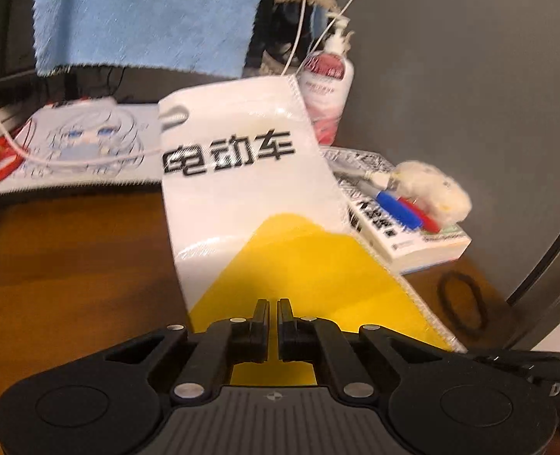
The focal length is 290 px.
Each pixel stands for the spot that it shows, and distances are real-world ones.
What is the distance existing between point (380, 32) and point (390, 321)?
1.350 feet

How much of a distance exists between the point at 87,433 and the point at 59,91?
514 millimetres

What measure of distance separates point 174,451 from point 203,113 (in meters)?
0.226

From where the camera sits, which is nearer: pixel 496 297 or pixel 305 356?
pixel 305 356

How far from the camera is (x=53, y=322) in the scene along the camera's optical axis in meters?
0.129

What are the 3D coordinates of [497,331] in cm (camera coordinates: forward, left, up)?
(20.0, -20.6, -9.6)

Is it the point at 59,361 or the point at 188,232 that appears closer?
the point at 59,361

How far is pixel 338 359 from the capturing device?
72 mm

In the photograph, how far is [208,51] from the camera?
0.348 m

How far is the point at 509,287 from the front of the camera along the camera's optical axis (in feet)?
0.792

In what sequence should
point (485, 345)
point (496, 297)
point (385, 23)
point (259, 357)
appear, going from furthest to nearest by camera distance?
point (385, 23) > point (496, 297) > point (485, 345) > point (259, 357)

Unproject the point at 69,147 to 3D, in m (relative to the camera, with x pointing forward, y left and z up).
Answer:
(0.224, 0.210, 0.083)

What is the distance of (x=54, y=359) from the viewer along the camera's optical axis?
113 mm

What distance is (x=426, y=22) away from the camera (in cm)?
27.3

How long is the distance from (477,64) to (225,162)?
1.000 ft

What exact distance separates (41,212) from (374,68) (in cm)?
46.8

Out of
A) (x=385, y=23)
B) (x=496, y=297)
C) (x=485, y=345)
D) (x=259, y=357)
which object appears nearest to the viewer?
(x=259, y=357)

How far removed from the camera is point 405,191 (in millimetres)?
263

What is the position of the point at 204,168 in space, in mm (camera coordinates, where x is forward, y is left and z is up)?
(207, 56, 44)

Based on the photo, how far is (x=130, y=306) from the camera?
0.157m

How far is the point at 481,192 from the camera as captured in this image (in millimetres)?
270

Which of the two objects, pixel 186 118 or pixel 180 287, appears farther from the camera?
pixel 186 118

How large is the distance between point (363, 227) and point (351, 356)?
7.22 inches
